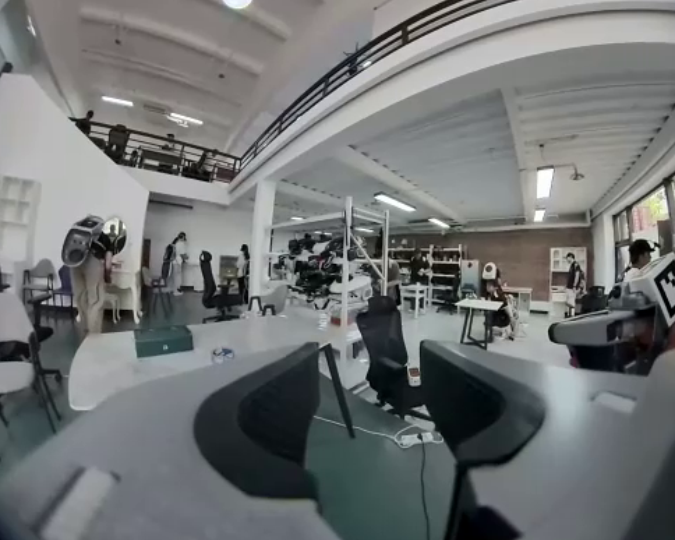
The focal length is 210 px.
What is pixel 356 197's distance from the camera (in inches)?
193.01

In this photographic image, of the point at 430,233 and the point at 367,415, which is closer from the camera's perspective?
the point at 367,415

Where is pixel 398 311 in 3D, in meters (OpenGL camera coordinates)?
(0.606, -0.438, -2.084)

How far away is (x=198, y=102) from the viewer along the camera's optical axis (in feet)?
18.459

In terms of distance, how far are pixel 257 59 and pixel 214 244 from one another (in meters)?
5.449

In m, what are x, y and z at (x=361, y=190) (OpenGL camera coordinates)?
(0.504, 1.737, -4.365)

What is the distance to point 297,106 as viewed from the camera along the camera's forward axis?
10.947 ft

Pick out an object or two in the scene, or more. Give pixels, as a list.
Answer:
- tape (222, 356)

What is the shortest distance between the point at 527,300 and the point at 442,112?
18.499ft

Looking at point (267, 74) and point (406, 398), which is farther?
point (267, 74)

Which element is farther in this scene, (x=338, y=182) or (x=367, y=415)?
(x=338, y=182)

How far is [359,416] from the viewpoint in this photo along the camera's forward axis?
4.955 ft

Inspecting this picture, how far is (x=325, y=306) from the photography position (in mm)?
2054

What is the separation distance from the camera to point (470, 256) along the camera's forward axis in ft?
18.368

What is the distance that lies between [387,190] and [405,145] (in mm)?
1743

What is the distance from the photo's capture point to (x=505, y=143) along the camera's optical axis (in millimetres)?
1816

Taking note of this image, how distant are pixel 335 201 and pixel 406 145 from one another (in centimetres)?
277.7

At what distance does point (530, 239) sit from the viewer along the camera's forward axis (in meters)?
4.254
